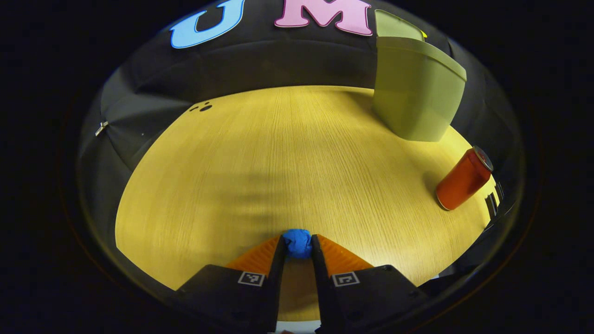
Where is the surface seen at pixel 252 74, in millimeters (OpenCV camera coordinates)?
(-167, -411, 434)

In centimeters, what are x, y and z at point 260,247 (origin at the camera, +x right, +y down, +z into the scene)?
(-3.0, 7.4, 10.7)

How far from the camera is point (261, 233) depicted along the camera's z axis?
0.15 metres

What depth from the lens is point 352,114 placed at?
1.093 ft

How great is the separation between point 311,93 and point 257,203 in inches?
18.00

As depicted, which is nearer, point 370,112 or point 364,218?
point 364,218

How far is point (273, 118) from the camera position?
0.33 meters

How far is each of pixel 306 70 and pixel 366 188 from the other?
52.7 cm

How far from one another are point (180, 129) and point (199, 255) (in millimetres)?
423

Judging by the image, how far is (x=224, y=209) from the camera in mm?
170

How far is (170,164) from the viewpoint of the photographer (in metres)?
0.23

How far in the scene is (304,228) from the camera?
5.99 inches

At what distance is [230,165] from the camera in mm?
223

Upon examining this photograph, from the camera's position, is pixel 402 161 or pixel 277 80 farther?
pixel 277 80

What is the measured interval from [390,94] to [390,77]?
2.03 inches

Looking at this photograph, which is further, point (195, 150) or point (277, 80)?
point (277, 80)

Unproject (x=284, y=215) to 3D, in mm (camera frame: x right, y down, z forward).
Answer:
(-14, 59, 164)

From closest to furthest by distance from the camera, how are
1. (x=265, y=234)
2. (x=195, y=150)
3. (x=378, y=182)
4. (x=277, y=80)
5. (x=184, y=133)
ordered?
(x=265, y=234), (x=378, y=182), (x=195, y=150), (x=184, y=133), (x=277, y=80)

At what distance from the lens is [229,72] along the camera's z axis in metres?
0.40

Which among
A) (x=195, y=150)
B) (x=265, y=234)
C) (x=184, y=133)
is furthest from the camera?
(x=184, y=133)

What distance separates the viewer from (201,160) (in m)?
0.24

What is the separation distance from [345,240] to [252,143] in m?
0.23

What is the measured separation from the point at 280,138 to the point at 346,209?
18.2 centimetres
